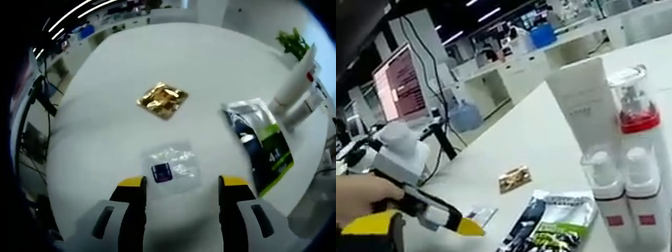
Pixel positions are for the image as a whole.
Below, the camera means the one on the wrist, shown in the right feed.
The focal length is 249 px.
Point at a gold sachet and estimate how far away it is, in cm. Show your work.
Pixel: (515, 179)
Opposite edges: (499, 186), (529, 171)
Apparent size = √((529 − 499)² + (186 − 171)²) = 34 px
Physical size ≈ 6.5 cm
Depth = focal length × physical size ÷ apparent size = 249 × 6.5 ÷ 34 = 47.6 cm
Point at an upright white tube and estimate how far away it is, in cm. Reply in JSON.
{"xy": [582, 104], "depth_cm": 23.1}
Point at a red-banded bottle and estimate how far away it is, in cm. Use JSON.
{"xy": [639, 128], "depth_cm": 19.8}
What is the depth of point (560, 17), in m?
4.945
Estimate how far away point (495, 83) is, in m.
4.052
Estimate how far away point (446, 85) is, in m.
3.833
